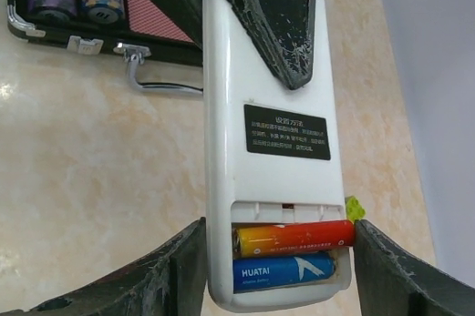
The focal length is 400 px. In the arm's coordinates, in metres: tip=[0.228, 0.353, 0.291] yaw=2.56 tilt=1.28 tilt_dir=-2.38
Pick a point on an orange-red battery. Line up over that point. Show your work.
Orange-red battery: pixel (286, 239)
Where the gripper would land: (280, 229)
Gap right in the picture ≈ -0.009 m
Gap up in the picture ≈ -0.007 m
Picture right, in the arm's axes = (cos(yaw), sin(yaw)) = (cos(2.56), sin(2.56)) = (-0.836, 0.549)
Picture up, in the arm's axes = (-sin(yaw), cos(yaw)) = (-0.549, -0.836)
Move = gap right × picture right + gap up × picture up = -0.009 × (-0.836, 0.549) + (-0.007) × (-0.549, -0.836) = (0.011, 0.001) m
Goal = tip + move = (0.228, 0.353) + (0.011, 0.001) = (0.239, 0.354) m
Length of the move = √(0.011² + 0.001²) = 0.011 m
Lined up before moving (within 0.02 m)? 0.011 < 0.02, so yes
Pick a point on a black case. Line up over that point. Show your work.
Black case: pixel (85, 37)
Where the gripper would land: (280, 229)
Gap right in the picture ≈ -0.052 m
Gap up in the picture ≈ 0.209 m
Picture right, in the arm's axes = (cos(yaw), sin(yaw)) = (cos(2.56), sin(2.56)) = (-0.836, 0.549)
Picture up, in the arm's axes = (-sin(yaw), cos(yaw)) = (-0.549, -0.836)
Move = gap right × picture right + gap up × picture up = -0.052 × (-0.836, 0.549) + 0.209 × (-0.549, -0.836) = (-0.071, -0.203) m
Goal = tip + move = (0.228, 0.353) + (-0.071, -0.203) = (0.157, 0.150) m
Length of the move = √((-0.071)² + (-0.203)²) = 0.215 m
Lined up before moving (within 0.02 m)? 0.215 ≥ 0.02, so no
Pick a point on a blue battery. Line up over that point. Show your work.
Blue battery: pixel (265, 272)
Where the gripper would land: (280, 229)
Gap right in the picture ≈ -0.015 m
Gap up in the picture ≈ -0.018 m
Picture right, in the arm's axes = (cos(yaw), sin(yaw)) = (cos(2.56), sin(2.56)) = (-0.836, 0.549)
Picture up, in the arm's axes = (-sin(yaw), cos(yaw)) = (-0.549, -0.836)
Move = gap right × picture right + gap up × picture up = -0.015 × (-0.836, 0.549) + (-0.018) × (-0.549, -0.836) = (0.022, 0.007) m
Goal = tip + move = (0.228, 0.353) + (0.022, 0.007) = (0.250, 0.360) m
Length of the move = √(0.022² + 0.007²) = 0.023 m
Lined up before moving (within 0.02 m)? 0.023 ≥ 0.02, so no
